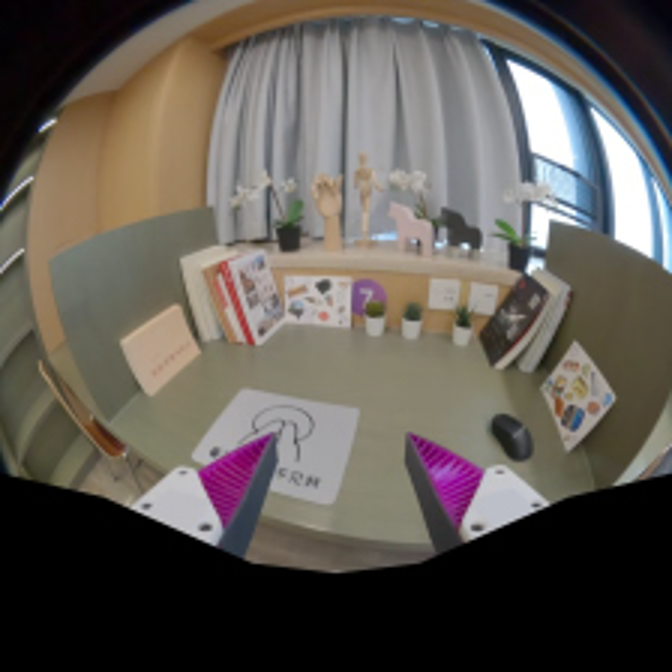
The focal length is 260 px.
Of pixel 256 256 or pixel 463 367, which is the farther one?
pixel 256 256

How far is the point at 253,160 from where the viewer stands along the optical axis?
85.1 centimetres

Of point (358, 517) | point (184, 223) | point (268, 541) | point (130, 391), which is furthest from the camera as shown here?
point (268, 541)

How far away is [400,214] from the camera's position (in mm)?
691

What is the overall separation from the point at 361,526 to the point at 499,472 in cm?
27.1

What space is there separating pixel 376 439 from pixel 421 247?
0.568m

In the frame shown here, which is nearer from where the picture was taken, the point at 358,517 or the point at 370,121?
the point at 358,517

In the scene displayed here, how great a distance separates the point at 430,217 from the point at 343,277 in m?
0.473

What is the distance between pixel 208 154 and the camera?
883 millimetres

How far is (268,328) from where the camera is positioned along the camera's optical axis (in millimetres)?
726

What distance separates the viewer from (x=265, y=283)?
734 mm

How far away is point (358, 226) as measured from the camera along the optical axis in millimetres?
961

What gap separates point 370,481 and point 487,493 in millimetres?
306

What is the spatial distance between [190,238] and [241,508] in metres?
0.762

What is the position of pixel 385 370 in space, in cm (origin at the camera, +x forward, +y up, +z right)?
(58.1, -7.9, 11.0)

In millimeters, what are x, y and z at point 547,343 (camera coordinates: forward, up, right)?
(485, -20, 516)

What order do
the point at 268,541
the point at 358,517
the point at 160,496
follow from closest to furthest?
the point at 160,496, the point at 358,517, the point at 268,541

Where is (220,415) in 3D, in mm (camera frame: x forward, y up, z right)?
(463, -157, -228)

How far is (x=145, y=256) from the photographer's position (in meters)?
0.488

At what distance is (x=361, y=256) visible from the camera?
2.275 feet

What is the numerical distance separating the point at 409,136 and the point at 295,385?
3.302ft

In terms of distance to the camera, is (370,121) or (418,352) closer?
(418,352)

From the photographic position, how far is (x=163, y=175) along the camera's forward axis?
72.4 centimetres
